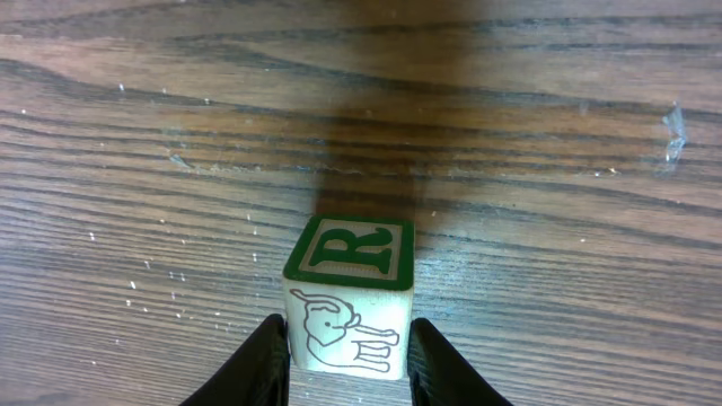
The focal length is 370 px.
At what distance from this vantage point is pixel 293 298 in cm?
8.4

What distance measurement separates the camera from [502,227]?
10.2cm

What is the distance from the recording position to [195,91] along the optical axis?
3.76 inches

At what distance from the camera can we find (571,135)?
0.286 ft

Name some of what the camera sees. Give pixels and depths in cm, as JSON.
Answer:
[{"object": "tower", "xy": [351, 287], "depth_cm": 8.1}]

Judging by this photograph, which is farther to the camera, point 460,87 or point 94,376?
point 94,376

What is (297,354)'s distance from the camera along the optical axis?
92 millimetres

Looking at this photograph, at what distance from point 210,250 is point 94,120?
0.051 m

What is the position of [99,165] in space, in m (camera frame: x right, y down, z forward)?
(-0.079, -0.011, 0.111)

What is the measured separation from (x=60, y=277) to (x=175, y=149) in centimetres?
8.4

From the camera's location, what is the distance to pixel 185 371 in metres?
0.157

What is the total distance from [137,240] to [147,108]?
0.161 ft

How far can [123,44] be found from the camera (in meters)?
0.092

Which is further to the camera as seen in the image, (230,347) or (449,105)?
(230,347)

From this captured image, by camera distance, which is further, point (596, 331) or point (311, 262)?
point (596, 331)

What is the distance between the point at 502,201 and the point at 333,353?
5.9 centimetres

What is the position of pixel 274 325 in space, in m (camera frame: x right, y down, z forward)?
(-0.019, 0.029, 0.085)

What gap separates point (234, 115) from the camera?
9.7 cm
